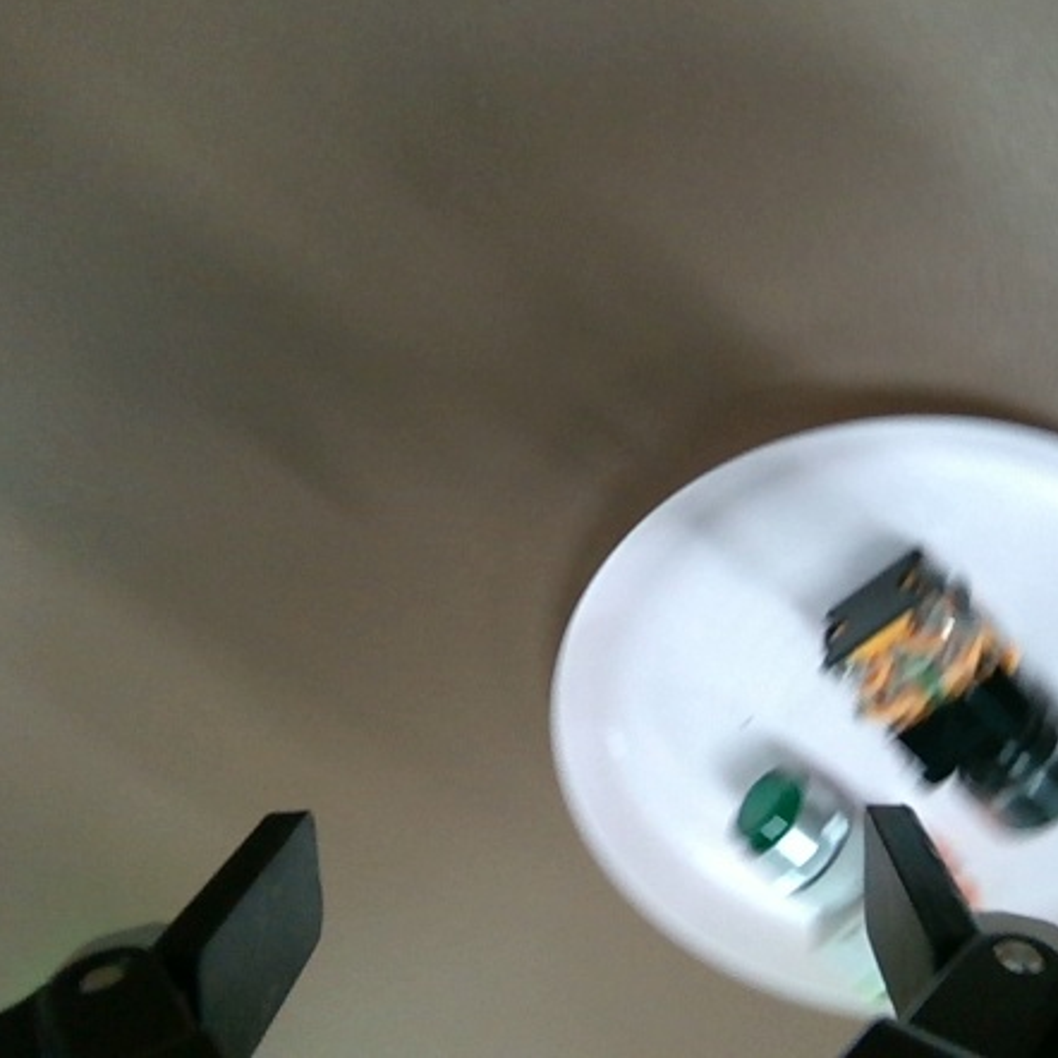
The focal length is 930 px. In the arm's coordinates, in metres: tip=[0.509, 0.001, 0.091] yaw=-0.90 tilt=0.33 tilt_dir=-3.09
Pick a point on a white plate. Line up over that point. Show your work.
White plate: at (671, 628)
Where the gripper would land: (672, 591)
Offset right in the picture ≈ -0.001 m
Offset up in the picture ≈ -0.012 m
Picture right, in the arm's axes = (cos(yaw), sin(yaw)) = (cos(-0.90), sin(-0.90)) = (0.622, -0.783)
Picture up, in the arm's axes = (-sin(yaw), cos(yaw)) = (0.783, 0.622)
Move = offset right * picture right + offset up * picture up = -0.001 * (0.622, -0.783) + (-0.012) * (0.783, 0.622) = (-0.010, -0.007) m
Target = tip + move = (0.509, 0.001) + (-0.010, -0.007) = (0.499, -0.006) m
Length of the move = sqrt((-0.010)^2 + (-0.007)^2) = 0.012 m
Lined up to begin with (within 0.02 m)? 0.012 < 0.02, so yes
